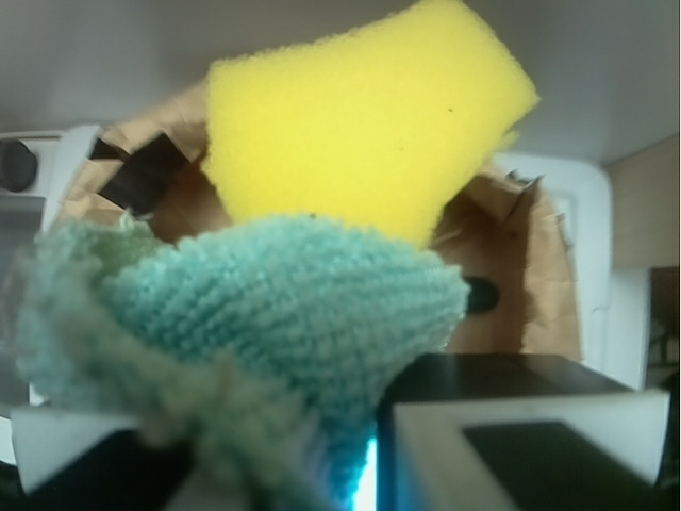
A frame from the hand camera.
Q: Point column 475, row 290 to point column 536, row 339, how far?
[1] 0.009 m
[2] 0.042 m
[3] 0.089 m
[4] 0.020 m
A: 3
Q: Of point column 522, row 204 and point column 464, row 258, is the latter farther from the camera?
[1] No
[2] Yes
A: 2
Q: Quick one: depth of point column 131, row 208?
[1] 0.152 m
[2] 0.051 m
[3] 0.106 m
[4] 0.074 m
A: 1
